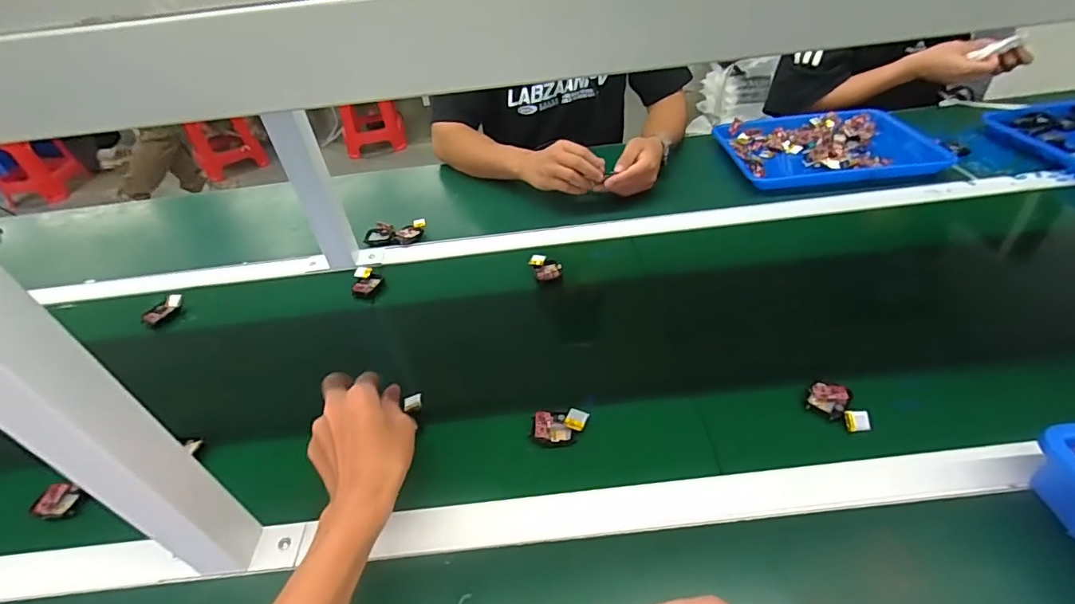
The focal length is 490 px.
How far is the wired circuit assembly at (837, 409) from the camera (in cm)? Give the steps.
Edges: (808, 389), (871, 427)
Real span ≈ 7.4 cm
Span in pixels = √((871 − 808)² + (427 − 389)²) = 74 px
Distance from the camera = focal length × real span / span in pixels = 490 × 7.4 / 74 = 49.0 cm
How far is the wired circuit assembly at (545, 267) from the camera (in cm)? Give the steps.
Edges: (528, 265), (561, 265)
Real span ≈ 4.8 cm
Span in pixels = 561 − 528 = 33 px
Distance from the camera = focal length × real span / span in pixels = 490 × 4.8 / 33 = 71.3 cm
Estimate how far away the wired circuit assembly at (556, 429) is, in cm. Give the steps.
Edges: (531, 429), (587, 424)
Real span ≈ 5.7 cm
Span in pixels = √((587 − 531)² + (429 − 424)²) = 56 px
Distance from the camera = focal length × real span / span in pixels = 490 × 5.7 / 56 = 49.9 cm
